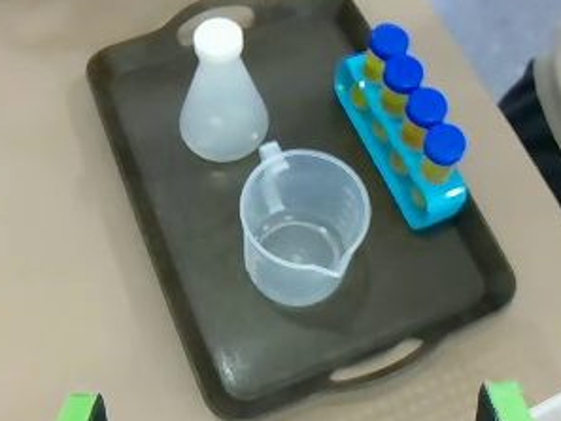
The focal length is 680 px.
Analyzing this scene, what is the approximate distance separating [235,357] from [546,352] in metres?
0.277

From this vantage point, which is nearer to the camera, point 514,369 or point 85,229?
point 514,369

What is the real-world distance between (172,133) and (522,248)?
35.1 cm

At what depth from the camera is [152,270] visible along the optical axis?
0.599m

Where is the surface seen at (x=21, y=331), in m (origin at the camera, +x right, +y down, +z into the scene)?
(-0.228, 0.106, 0.570)

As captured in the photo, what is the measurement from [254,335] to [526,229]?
276 millimetres

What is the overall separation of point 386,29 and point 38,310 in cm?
39.1

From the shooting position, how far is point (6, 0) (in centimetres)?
72.7

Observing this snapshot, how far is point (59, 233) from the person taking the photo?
24.03 inches

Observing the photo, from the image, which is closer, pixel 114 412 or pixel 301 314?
pixel 114 412

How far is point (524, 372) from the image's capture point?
1.866 feet

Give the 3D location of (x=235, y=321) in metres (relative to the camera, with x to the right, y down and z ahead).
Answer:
(-0.039, 0.095, 0.578)

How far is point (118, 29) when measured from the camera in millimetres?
712

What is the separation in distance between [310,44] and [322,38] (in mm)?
15

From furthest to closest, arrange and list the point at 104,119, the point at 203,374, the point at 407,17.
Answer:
the point at 407,17, the point at 104,119, the point at 203,374

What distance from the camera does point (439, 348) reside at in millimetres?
576

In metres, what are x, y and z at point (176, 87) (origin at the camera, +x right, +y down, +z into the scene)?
(-0.104, -0.123, 0.676)

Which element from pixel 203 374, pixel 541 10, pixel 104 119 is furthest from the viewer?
pixel 541 10

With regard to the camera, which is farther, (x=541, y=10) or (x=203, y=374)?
(x=541, y=10)

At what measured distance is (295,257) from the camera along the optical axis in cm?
60.2

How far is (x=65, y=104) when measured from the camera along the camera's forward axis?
669 mm

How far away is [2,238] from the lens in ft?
1.989

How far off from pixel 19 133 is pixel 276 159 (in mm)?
296
